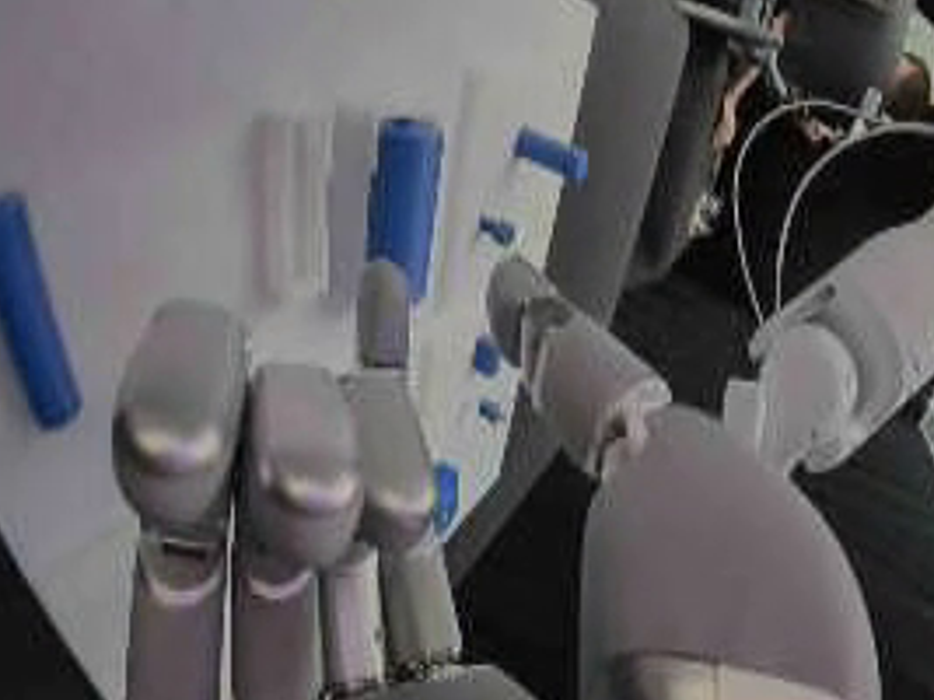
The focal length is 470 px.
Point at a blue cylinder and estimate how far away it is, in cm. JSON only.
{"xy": [407, 155], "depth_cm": 16.4}
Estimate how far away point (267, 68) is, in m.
0.132
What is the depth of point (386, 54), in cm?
16.9
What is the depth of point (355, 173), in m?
0.182
